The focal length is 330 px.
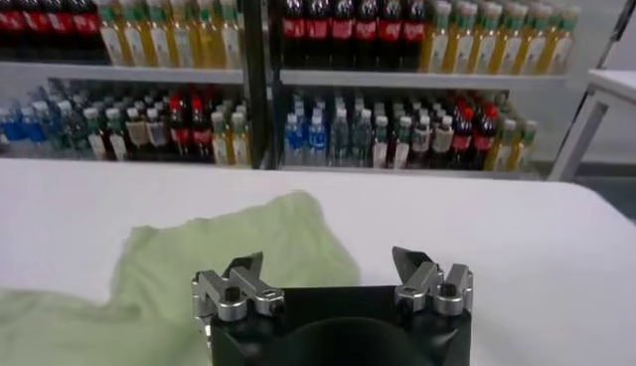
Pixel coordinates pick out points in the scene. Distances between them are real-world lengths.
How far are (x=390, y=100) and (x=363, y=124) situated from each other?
24.2cm

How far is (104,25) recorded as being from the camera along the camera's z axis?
95.4 cm

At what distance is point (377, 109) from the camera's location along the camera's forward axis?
113.8 centimetres

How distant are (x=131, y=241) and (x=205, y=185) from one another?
0.09 m

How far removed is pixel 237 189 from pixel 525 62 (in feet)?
3.35

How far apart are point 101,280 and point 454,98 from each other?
1203 millimetres

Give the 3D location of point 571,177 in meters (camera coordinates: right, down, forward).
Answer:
(0.742, -0.020, 0.956)

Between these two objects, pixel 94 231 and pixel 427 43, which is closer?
pixel 94 231

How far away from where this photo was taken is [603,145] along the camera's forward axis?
180.8 centimetres

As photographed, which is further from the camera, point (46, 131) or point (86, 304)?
point (46, 131)

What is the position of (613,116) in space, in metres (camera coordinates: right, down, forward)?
(1.555, -0.359, 1.719)

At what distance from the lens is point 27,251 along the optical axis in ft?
0.87

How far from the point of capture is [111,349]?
199 mm

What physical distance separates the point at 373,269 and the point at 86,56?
1164 millimetres

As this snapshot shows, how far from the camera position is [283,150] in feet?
3.74

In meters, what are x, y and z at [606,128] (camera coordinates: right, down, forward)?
(1.550, -0.301, 1.754)

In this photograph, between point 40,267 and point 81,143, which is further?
point 81,143

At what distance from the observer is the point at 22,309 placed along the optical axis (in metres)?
0.22

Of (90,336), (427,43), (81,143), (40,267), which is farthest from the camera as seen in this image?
(81,143)

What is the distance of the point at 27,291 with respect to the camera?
0.23 metres

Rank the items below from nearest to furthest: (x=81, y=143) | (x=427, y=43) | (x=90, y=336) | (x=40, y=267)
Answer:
(x=90, y=336) < (x=40, y=267) < (x=427, y=43) < (x=81, y=143)

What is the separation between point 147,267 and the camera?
10.04 inches

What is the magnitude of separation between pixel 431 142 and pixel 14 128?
1416 mm
